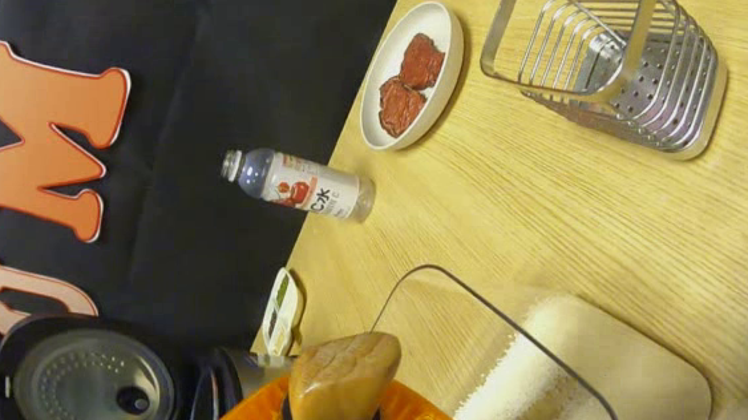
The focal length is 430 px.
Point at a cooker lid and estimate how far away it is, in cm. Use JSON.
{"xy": [92, 388], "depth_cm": 36.8}
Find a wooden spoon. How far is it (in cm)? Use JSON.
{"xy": [343, 382], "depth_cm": 9.2}
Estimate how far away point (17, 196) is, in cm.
63.8
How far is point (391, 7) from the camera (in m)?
0.650
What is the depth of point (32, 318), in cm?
32.9
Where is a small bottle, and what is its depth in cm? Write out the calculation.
Pixel: (295, 182)
Opposite edges: (222, 162), (372, 205)
Size in the image = sqrt((372 - 222)^2 + (205 - 162)^2) = 156 px
Real size: about 18.4 cm
Depth = focal length * real size / size in the image = 430 * 18.4 / 156 = 50.7 cm
